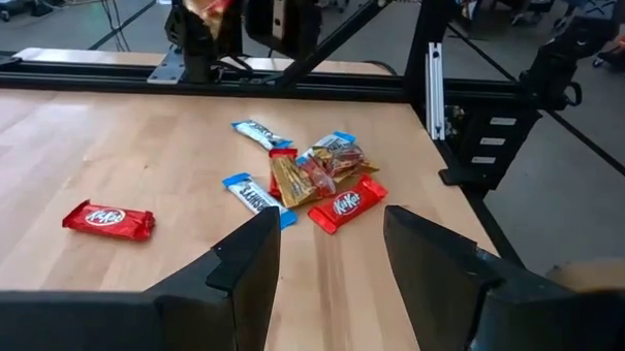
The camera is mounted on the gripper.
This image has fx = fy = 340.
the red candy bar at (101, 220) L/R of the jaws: Left
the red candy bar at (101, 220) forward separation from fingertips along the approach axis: 18.8 cm
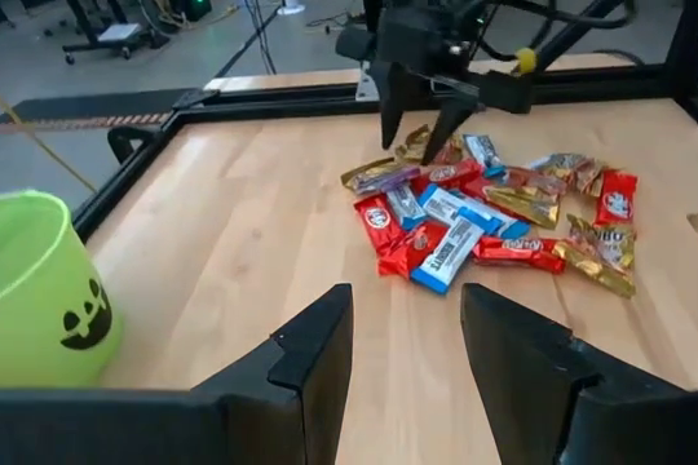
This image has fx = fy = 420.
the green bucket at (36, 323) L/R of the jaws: Left
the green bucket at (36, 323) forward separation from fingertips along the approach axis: 14.4 cm
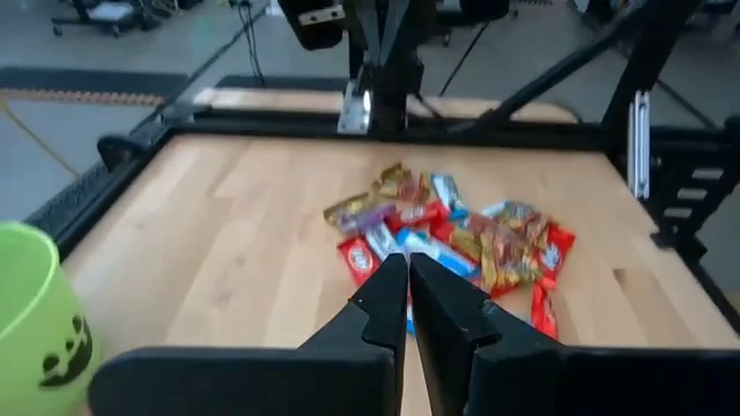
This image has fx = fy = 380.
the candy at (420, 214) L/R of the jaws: Right
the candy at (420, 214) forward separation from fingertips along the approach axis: 35.4 cm
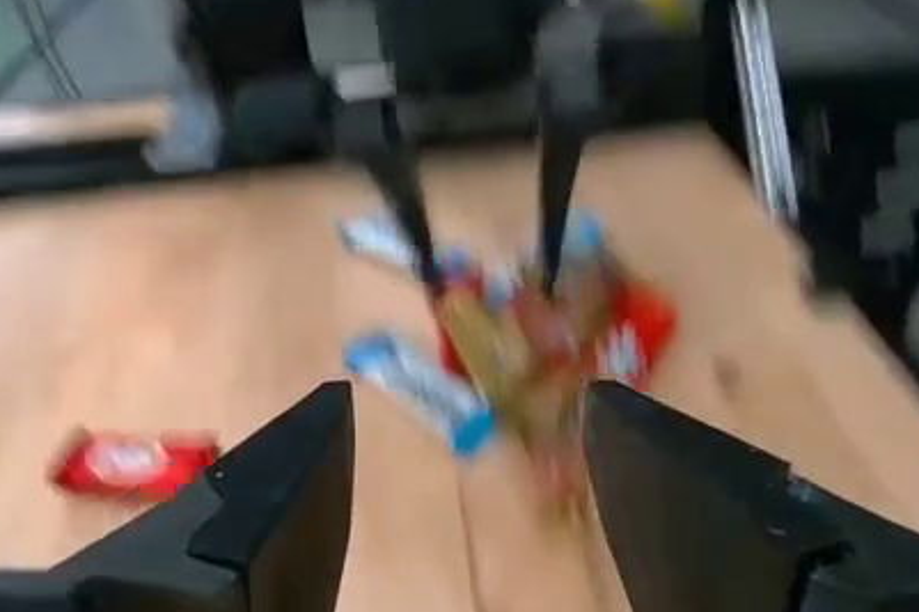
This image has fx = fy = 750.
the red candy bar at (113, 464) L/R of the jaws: Left
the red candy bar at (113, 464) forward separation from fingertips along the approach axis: 21.4 cm
